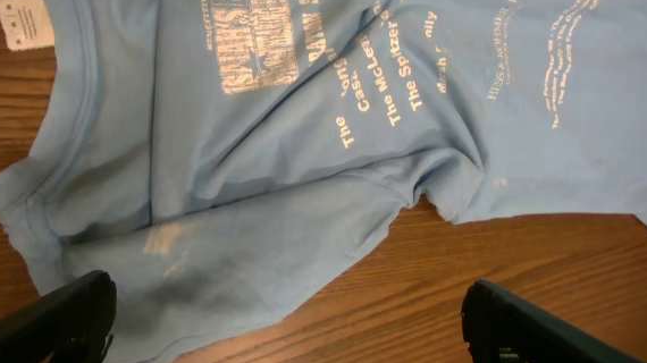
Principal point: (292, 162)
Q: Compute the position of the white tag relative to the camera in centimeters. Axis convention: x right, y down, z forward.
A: (-14.3, -8.1, 19.3)
